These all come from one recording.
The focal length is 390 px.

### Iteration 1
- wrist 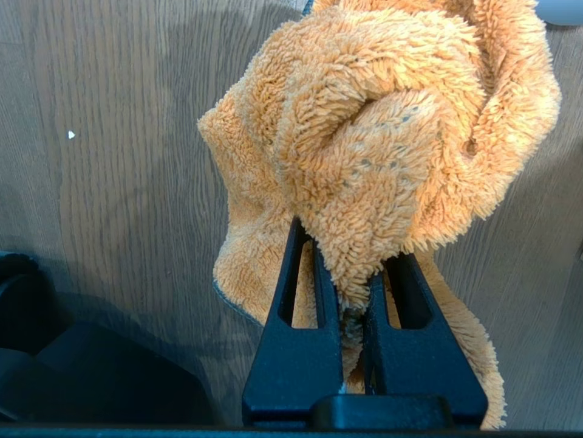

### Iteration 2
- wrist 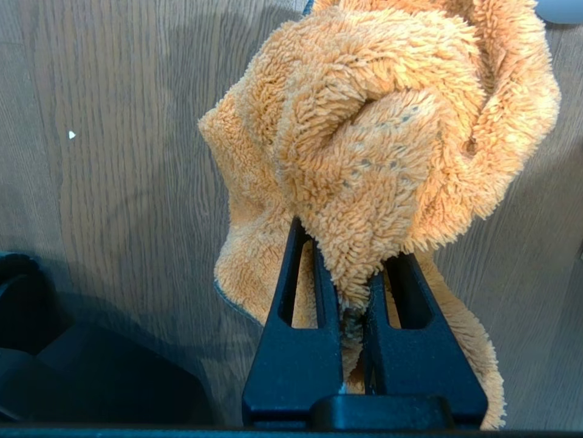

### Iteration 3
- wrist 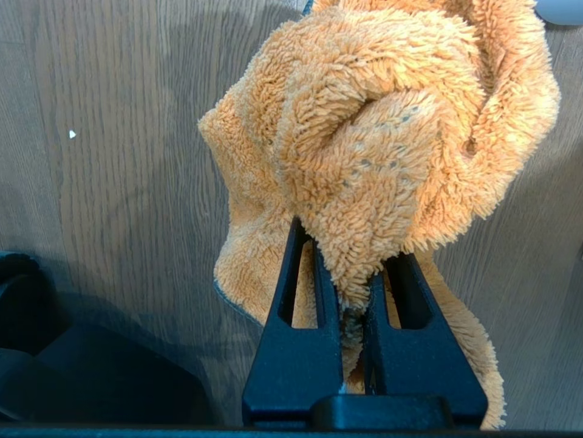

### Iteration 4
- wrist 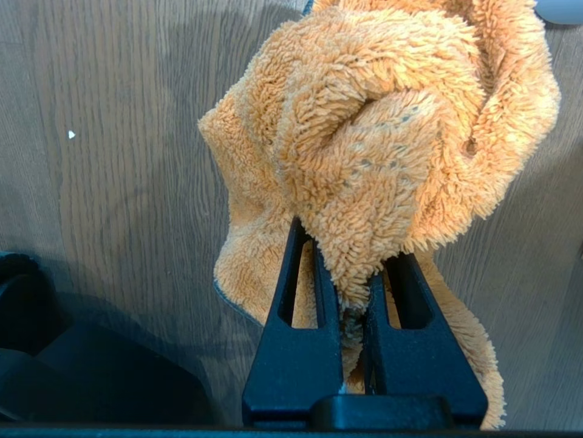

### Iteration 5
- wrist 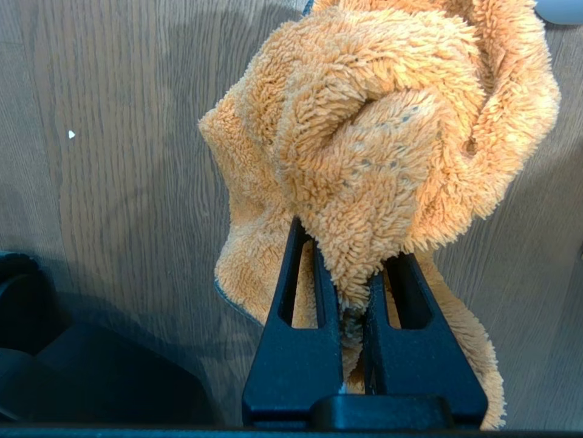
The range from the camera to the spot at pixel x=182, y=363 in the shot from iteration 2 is twenty-one inches.
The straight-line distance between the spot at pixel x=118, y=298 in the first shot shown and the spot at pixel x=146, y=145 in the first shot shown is eight inches.
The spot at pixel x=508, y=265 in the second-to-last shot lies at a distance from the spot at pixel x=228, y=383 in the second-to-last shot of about fifteen inches.
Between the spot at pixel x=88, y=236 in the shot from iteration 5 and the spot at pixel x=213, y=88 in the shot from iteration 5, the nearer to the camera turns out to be the spot at pixel x=213, y=88 in the shot from iteration 5.
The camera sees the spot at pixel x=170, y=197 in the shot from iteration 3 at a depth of seventeen inches.
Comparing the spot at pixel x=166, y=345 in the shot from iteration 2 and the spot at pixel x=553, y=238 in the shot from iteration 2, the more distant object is the spot at pixel x=166, y=345 in the shot from iteration 2.
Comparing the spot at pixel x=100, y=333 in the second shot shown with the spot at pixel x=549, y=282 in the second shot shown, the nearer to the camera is the spot at pixel x=549, y=282 in the second shot shown.
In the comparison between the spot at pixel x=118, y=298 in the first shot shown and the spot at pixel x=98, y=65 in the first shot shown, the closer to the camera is the spot at pixel x=98, y=65 in the first shot shown.
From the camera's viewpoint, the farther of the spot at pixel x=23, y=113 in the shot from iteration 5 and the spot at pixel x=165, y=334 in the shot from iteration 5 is the spot at pixel x=165, y=334 in the shot from iteration 5.
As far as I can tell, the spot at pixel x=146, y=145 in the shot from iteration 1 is sixteen inches from the camera.
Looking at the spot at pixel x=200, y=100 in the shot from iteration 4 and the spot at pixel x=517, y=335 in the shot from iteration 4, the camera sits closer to the spot at pixel x=200, y=100 in the shot from iteration 4.
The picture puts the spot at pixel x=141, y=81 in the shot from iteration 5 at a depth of fifteen inches.
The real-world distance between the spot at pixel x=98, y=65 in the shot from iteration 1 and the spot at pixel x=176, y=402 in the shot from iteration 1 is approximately fifteen inches.
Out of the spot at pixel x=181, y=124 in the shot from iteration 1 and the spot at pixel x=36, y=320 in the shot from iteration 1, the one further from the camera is the spot at pixel x=36, y=320 in the shot from iteration 1.
